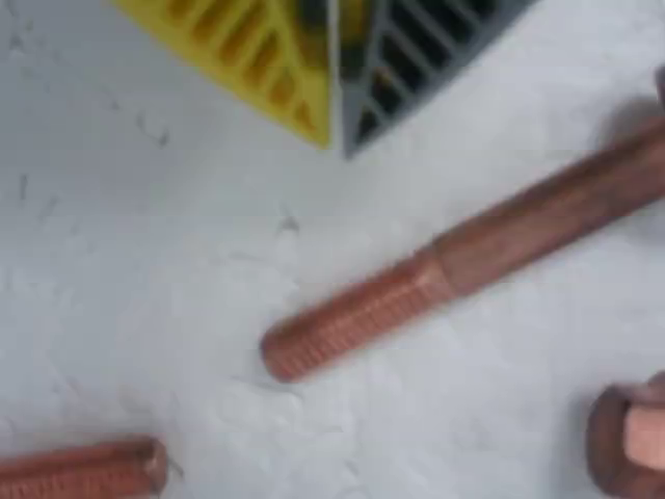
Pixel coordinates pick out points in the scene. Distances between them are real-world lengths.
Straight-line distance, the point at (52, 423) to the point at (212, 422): 0.048m.
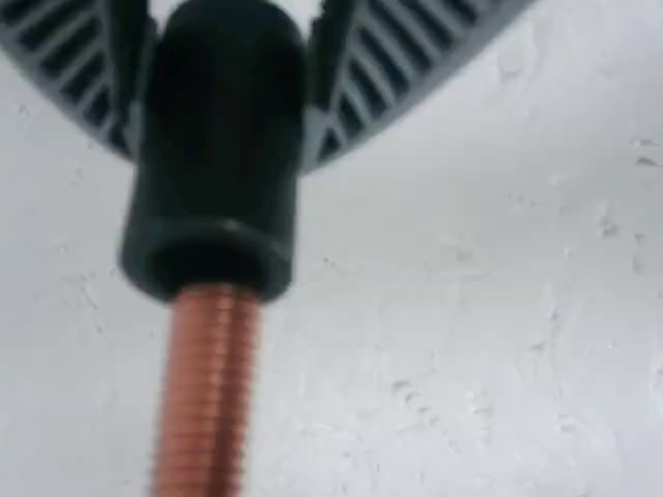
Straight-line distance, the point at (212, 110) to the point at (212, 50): 0.016m.
